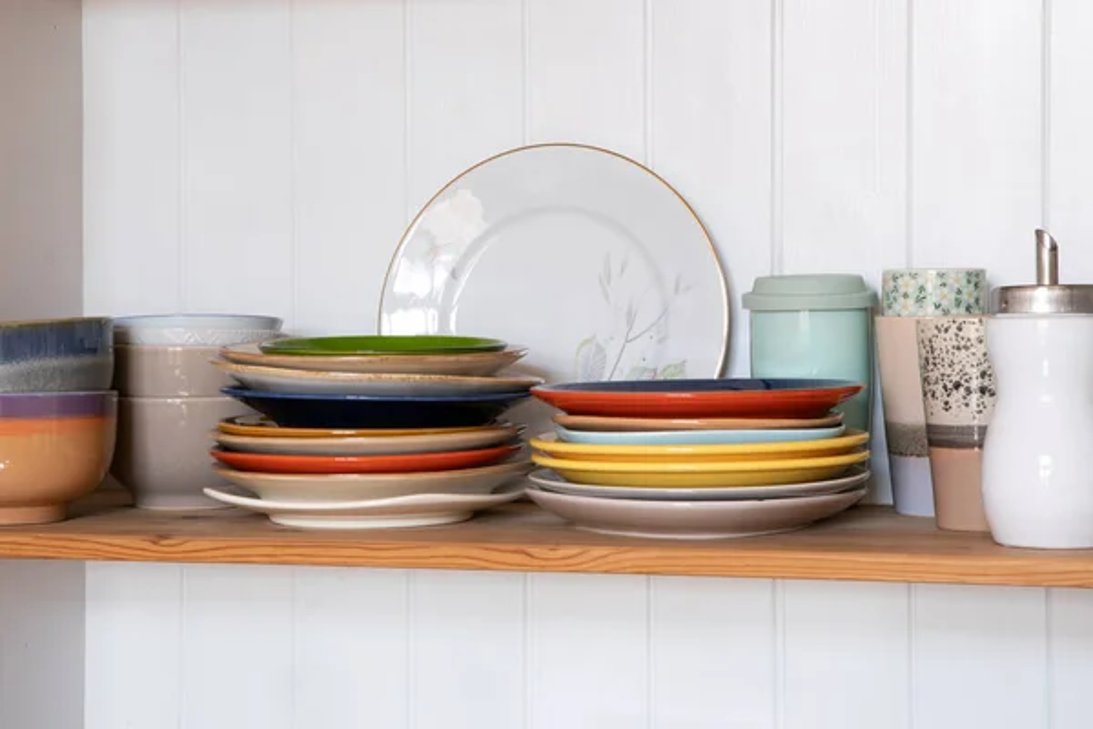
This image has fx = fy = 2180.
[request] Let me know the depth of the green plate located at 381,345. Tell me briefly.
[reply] 1.61m, roughly.
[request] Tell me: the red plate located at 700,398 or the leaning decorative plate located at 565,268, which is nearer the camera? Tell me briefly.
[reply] The red plate.
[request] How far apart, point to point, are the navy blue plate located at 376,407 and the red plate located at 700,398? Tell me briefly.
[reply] Just about 0.22m.
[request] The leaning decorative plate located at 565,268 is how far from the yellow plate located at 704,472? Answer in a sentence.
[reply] My estimate is 0.33m.
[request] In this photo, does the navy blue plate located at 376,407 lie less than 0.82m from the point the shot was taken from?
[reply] No
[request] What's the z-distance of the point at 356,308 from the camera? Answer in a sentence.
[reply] The camera is 1.73m from the point at 356,308.
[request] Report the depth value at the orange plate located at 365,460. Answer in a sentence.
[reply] Its depth is about 1.45m.
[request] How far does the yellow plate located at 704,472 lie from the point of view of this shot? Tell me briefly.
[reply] Depth: 1.38m.
